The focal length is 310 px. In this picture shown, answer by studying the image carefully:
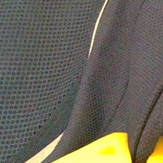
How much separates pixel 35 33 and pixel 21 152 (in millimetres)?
55

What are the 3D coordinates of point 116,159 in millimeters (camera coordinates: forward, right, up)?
(77, 9, -19)

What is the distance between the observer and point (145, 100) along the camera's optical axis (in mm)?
80

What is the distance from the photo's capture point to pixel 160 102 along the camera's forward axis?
75 millimetres

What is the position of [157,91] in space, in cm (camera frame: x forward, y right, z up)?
(7.6, 1.9, -0.3)

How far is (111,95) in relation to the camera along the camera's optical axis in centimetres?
10.9

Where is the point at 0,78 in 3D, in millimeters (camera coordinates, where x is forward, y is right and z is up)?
(144, -35, 2)

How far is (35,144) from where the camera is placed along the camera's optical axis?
133mm

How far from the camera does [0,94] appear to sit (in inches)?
5.53

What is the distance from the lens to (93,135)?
111mm

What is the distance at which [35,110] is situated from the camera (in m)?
0.137

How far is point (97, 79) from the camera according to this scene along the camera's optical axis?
112 millimetres

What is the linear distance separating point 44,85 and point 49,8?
0.128ft

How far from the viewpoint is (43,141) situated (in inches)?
5.23

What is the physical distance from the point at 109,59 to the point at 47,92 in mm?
40
